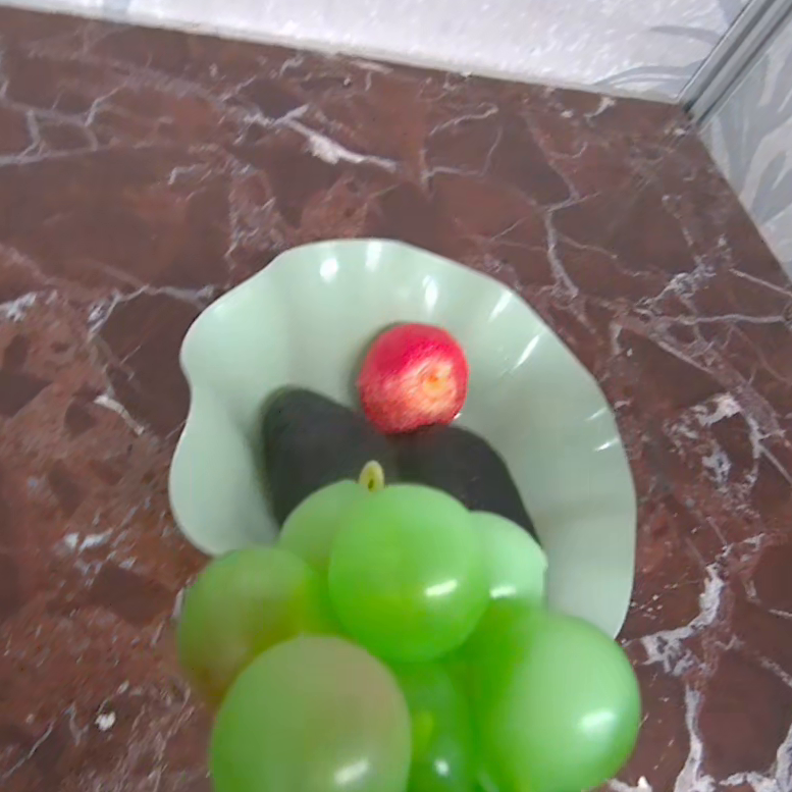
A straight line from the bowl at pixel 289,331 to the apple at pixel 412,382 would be 2.6 in long.
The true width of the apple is 2.2 in.
